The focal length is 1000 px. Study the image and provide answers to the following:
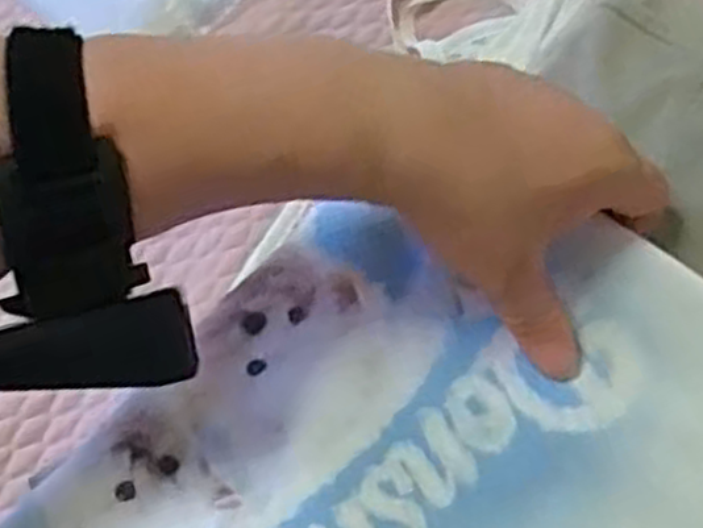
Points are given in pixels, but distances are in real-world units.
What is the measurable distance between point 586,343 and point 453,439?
6.3cm

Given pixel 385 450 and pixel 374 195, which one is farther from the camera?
pixel 385 450

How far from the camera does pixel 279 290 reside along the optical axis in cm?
39.3

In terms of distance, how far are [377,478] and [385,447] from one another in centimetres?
1.2

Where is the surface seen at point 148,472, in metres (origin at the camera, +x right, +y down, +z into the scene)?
(-0.075, 0.076, 0.371)

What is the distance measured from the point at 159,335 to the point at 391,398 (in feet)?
0.338

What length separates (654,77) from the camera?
43.3cm

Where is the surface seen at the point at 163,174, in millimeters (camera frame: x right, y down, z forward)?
(-54, -26, 285)

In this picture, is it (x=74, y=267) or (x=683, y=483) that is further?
(x=683, y=483)

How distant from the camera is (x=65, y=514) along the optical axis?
368mm

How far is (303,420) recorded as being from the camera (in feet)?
1.225

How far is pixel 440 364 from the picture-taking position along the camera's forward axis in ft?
1.238

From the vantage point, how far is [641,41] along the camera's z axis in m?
0.442

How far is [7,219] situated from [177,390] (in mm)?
127

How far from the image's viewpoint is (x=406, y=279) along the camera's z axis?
1.285ft

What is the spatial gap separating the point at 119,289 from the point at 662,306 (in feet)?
0.673

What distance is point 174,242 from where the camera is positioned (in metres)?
0.366

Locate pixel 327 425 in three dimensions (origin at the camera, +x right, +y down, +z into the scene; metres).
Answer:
(-0.009, 0.059, 0.371)

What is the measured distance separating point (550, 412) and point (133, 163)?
0.184 metres

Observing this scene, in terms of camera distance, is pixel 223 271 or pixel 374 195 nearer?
pixel 374 195

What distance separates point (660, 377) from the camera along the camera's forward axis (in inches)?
14.86
